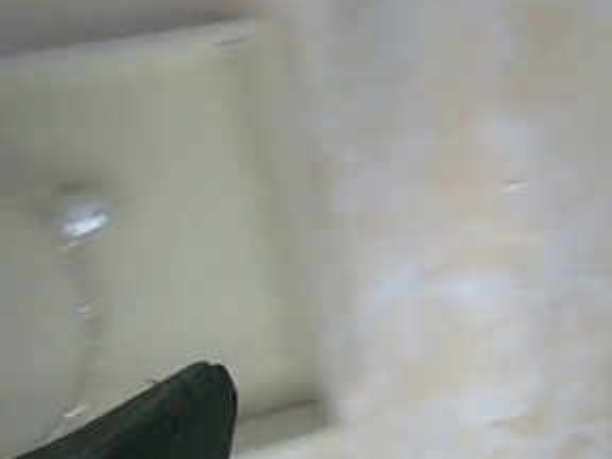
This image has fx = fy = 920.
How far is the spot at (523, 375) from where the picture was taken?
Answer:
340 mm.
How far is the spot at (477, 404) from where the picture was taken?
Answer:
339 mm.
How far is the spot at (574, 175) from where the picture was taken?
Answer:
329 mm.
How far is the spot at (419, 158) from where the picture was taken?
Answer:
318 mm.
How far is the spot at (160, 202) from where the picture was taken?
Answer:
308 mm.
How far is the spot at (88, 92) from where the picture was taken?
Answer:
299 mm.
